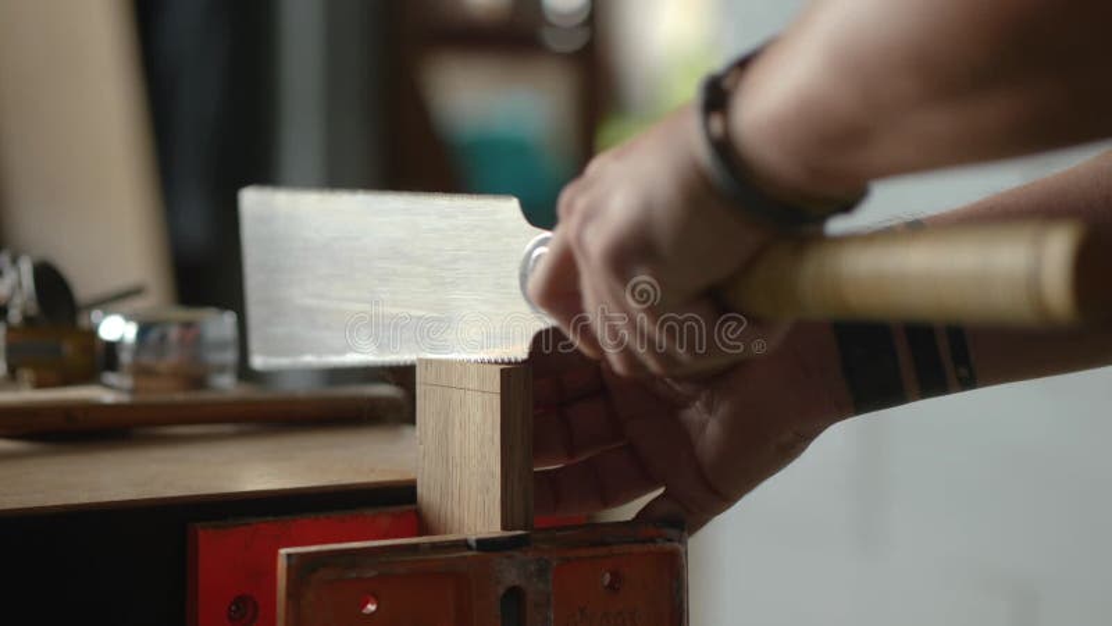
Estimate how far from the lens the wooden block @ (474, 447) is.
I'd say 0.663 m.

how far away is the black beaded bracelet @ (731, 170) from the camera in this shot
Around 0.556 m.

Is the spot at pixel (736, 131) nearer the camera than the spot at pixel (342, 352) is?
Yes

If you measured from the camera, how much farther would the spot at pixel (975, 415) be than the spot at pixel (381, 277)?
Close to 0.270 m.

